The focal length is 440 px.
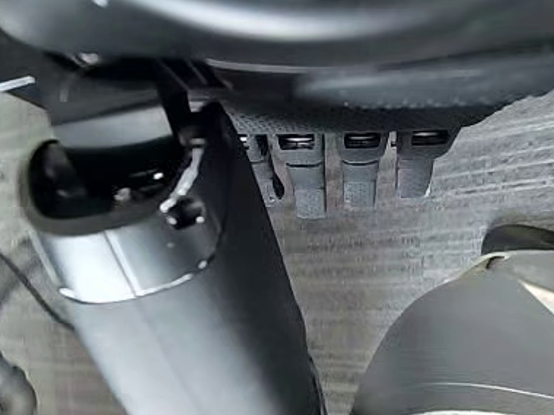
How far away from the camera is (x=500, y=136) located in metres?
0.509

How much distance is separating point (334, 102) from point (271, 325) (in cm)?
3.7

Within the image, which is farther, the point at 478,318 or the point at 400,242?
the point at 400,242

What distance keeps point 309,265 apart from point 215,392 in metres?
0.570

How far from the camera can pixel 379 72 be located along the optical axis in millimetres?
61

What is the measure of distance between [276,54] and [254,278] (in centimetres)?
3.2

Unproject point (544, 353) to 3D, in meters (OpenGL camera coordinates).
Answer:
(0.071, -0.039, -0.109)

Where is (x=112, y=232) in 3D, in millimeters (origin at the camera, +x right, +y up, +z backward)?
(-20, -3, -55)

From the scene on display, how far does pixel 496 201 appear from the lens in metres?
0.512

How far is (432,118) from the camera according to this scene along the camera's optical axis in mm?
81

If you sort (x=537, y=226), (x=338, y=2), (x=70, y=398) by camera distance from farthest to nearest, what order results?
(x=70, y=398) > (x=537, y=226) > (x=338, y=2)

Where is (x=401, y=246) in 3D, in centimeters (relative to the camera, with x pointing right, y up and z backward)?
(16.5, -5.3, -56.6)

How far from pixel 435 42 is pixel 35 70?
0.165 feet

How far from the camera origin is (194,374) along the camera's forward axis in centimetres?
6.6

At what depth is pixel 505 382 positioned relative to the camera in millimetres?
92

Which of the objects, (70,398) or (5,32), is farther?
(70,398)

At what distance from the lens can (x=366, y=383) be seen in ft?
0.367

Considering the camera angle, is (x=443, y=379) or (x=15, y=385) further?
(x=15, y=385)

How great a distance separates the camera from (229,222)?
62 mm

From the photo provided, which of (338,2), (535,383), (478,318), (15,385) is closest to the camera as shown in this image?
(338,2)

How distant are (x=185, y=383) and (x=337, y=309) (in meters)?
0.567

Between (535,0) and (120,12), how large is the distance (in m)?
0.043

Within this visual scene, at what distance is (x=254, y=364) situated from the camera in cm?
6.9
